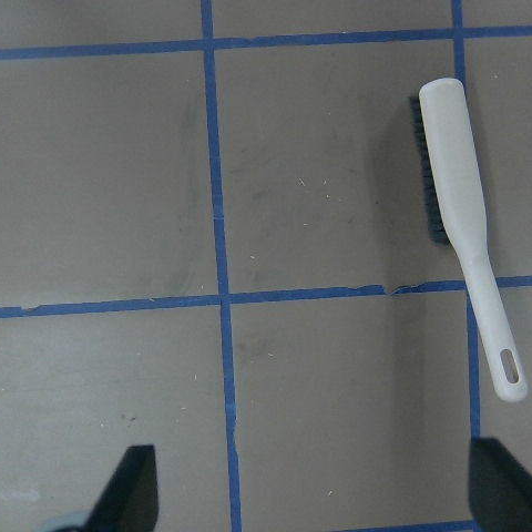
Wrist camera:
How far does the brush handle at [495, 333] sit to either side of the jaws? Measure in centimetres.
Probably 16.9 centimetres right.

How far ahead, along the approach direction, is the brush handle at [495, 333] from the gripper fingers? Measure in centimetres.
About 25.8 centimetres.

